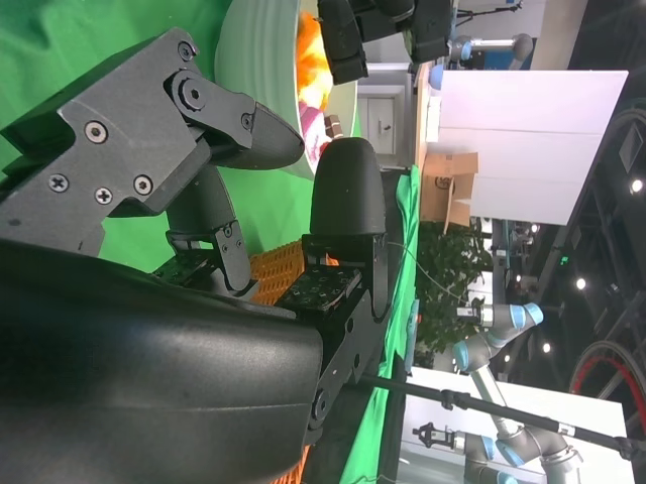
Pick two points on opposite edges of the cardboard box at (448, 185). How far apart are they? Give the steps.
Actual size ≈ 51.9 cm
Opposite edges: (446, 230), (451, 155)
Size in pixels = √((451 − 446)² + (230 − 155)²) = 75 px
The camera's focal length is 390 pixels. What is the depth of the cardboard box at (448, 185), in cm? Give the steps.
Depth = focal length × actual size ÷ size in pixels = 390 × 51.9 ÷ 75 = 269.9 cm
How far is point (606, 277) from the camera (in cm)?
551.2
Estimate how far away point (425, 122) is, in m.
2.399
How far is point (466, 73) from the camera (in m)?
2.368
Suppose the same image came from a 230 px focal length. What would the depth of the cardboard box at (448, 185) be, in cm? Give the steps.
Depth = focal length × actual size ÷ size in pixels = 230 × 51.9 ÷ 75 = 159.2 cm
